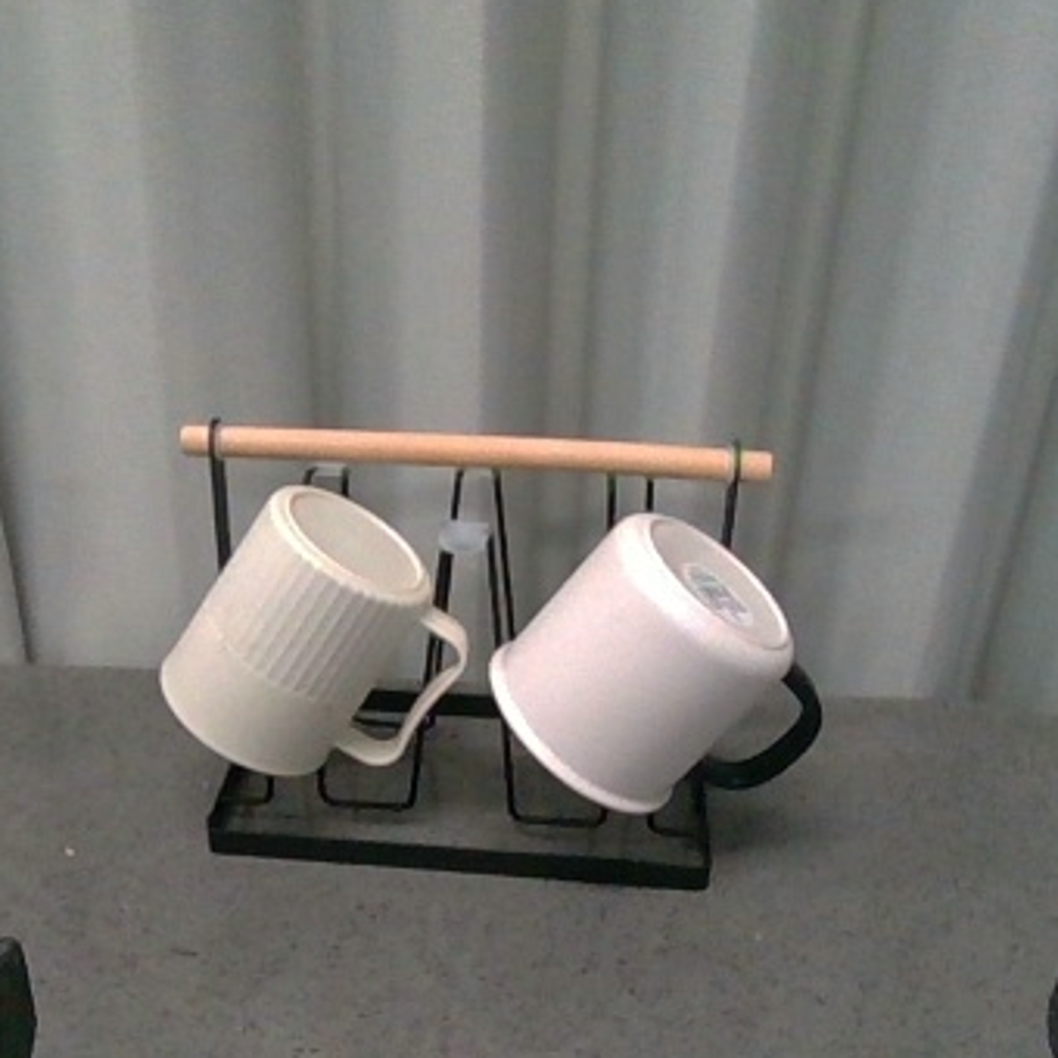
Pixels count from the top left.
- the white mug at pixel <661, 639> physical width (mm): 108
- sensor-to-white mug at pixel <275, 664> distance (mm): 486
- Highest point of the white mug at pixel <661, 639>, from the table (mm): 161
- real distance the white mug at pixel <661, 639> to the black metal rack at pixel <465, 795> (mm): 170
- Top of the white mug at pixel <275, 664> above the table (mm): 161
